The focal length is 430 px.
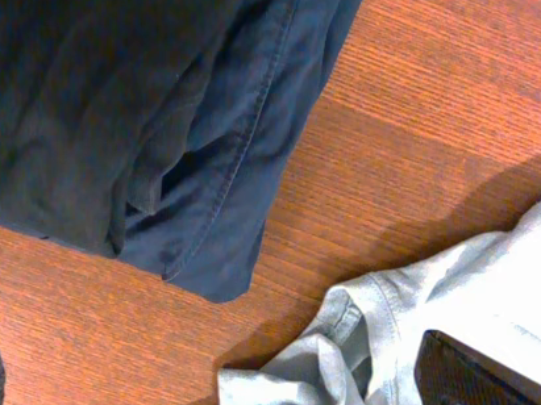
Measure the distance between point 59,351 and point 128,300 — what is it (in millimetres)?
47

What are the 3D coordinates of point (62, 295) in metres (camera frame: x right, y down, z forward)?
(-0.111, 0.050, 0.215)

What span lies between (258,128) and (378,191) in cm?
8.5

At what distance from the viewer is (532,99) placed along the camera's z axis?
24.6 centimetres

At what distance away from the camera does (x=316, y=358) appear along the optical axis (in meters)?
0.22

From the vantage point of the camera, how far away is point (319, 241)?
0.23 metres

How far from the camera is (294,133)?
0.623ft

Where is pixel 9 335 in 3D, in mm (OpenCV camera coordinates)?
(-140, 72, 212)

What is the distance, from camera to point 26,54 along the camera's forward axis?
0.15 meters

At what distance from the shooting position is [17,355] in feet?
0.70

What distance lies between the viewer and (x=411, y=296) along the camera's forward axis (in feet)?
0.74

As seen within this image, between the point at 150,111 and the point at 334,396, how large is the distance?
16.1 centimetres

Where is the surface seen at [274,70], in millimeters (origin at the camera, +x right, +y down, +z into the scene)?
(1, -56, 184)

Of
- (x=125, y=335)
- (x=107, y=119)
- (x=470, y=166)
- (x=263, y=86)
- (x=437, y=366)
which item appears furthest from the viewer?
(x=470, y=166)

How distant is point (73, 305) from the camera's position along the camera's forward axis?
21.6 centimetres

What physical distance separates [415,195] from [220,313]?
0.12 meters

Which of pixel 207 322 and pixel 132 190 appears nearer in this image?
pixel 132 190

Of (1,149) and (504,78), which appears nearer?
(1,149)

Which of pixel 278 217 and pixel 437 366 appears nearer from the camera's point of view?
pixel 437 366

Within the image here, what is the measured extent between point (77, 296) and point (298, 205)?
5.02 inches

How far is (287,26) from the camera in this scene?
0.19 metres

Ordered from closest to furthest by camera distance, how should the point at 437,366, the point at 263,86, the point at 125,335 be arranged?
the point at 437,366 → the point at 263,86 → the point at 125,335

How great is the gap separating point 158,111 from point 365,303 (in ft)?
0.46
